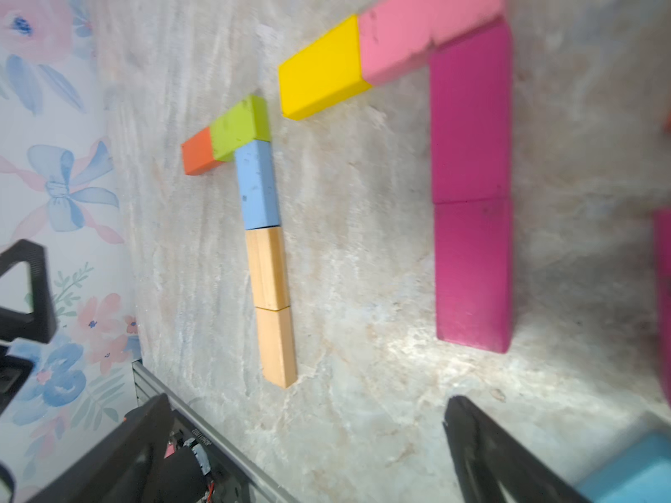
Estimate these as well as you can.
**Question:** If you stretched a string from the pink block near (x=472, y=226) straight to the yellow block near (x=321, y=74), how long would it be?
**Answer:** 11.4 centimetres.

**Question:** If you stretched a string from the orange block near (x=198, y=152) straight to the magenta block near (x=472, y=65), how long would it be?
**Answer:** 23.1 centimetres.

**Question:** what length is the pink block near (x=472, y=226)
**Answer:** 6.0 centimetres.

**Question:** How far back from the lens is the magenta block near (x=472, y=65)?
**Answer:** 11.3 centimetres.

